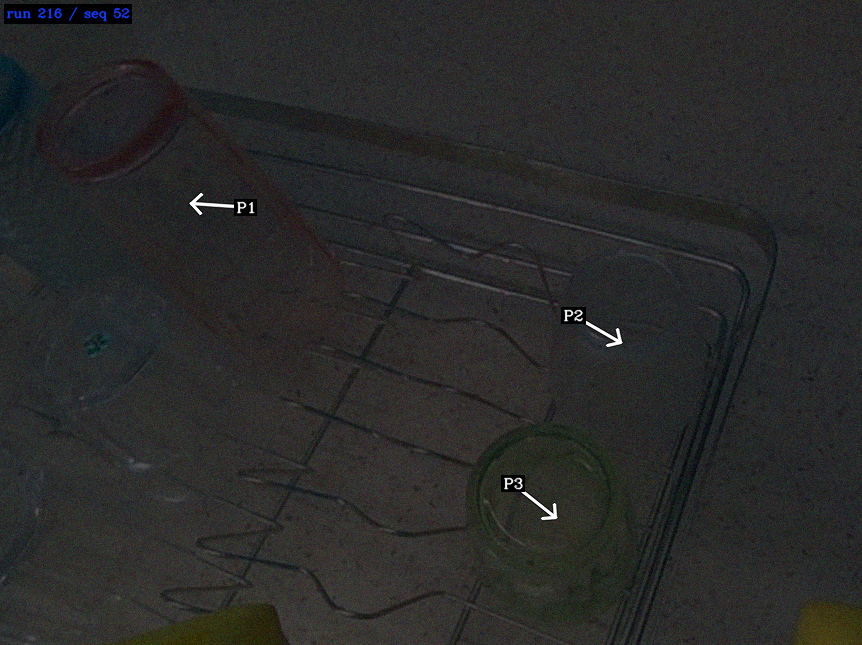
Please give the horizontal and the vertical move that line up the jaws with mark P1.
Left by 0.146 m; up by 0.014 m

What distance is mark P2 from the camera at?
Approx. 0.258 m

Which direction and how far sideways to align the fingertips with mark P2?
Right by 0.033 m

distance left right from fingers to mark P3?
Right by 0.008 m

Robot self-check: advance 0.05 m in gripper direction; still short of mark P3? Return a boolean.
True

